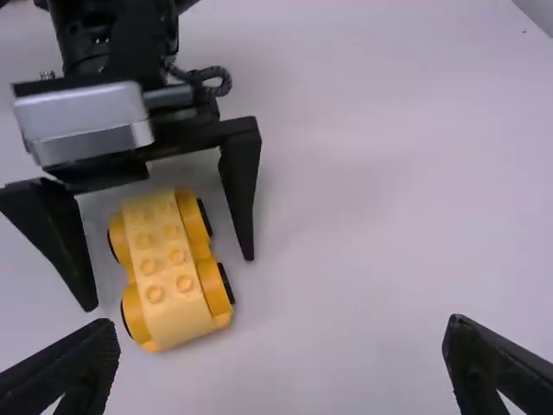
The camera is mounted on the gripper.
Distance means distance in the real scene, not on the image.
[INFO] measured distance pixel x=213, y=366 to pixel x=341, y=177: 16 cm
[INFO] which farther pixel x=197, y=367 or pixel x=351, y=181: pixel x=351, y=181
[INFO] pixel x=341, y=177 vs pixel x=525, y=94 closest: pixel x=341, y=177
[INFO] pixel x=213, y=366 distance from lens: 20 cm
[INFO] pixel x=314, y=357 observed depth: 20 cm
